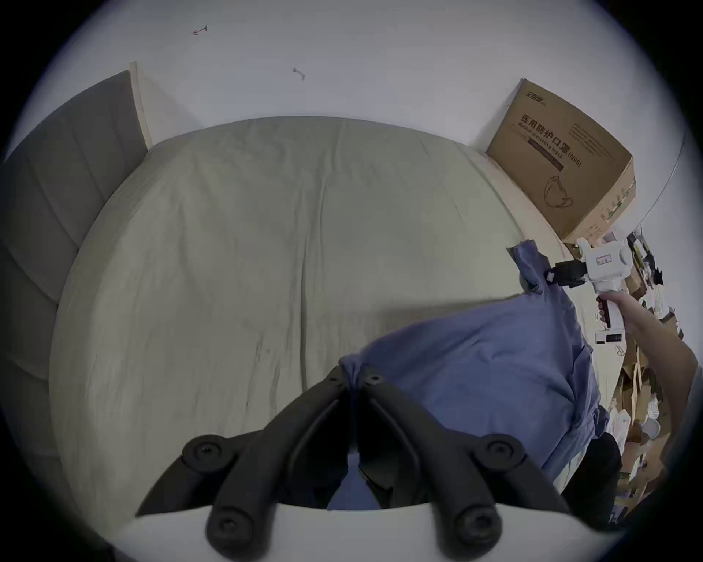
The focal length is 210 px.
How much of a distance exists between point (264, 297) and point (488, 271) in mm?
345

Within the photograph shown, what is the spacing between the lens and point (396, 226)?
1.033 ft

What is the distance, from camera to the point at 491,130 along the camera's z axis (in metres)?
0.691

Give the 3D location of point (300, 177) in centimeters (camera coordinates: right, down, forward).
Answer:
(-9.6, -19.4, 34.6)

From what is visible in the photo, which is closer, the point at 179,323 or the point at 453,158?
the point at 179,323

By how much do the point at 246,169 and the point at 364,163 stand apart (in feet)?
0.823

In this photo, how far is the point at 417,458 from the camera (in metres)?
0.044

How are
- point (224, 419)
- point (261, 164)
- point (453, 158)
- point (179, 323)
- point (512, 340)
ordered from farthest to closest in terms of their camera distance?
1. point (453, 158)
2. point (261, 164)
3. point (512, 340)
4. point (179, 323)
5. point (224, 419)

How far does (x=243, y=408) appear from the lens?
0.519ft

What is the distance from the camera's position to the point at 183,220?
0.837ft

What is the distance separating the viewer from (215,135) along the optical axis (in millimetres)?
438

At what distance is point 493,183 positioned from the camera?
1.783ft

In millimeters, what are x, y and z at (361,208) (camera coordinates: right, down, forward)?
(16, -120, 324)

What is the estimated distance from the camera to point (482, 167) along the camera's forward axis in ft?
1.984

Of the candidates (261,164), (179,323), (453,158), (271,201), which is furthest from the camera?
(453,158)

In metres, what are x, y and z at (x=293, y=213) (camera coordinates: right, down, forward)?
(-0.088, -0.103, 0.293)

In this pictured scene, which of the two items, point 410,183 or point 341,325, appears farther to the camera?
point 410,183

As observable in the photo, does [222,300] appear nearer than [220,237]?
Yes

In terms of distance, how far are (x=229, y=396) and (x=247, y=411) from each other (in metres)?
0.024

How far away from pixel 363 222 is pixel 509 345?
28.2 cm

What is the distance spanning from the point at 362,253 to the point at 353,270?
0.032 meters

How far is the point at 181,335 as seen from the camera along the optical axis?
17.7 centimetres

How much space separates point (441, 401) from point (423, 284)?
150mm
